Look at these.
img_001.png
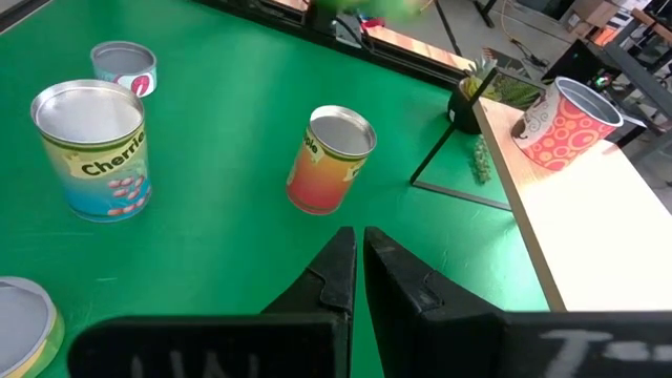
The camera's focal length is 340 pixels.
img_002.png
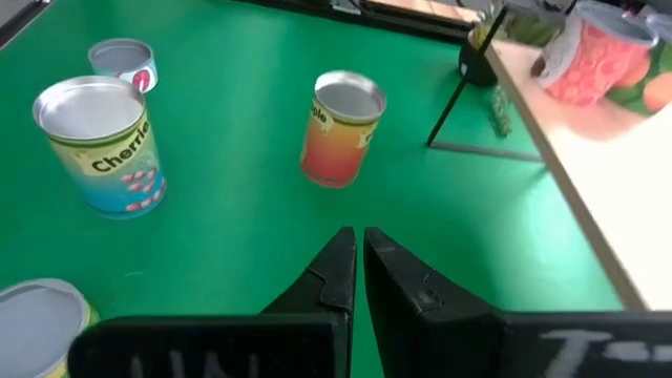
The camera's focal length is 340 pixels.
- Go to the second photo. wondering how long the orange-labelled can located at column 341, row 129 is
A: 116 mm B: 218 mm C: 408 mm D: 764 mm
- A
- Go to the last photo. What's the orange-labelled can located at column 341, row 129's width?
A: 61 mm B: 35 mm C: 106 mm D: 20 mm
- A
